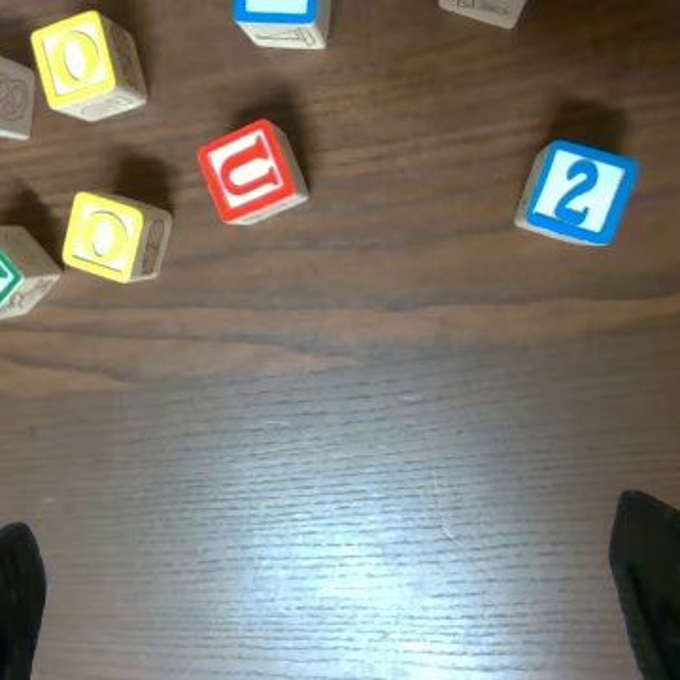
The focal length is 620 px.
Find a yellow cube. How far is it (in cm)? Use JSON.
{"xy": [89, 65], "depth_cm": 23.1}
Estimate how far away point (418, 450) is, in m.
0.26
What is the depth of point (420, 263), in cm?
25.1
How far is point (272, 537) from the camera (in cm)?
28.2
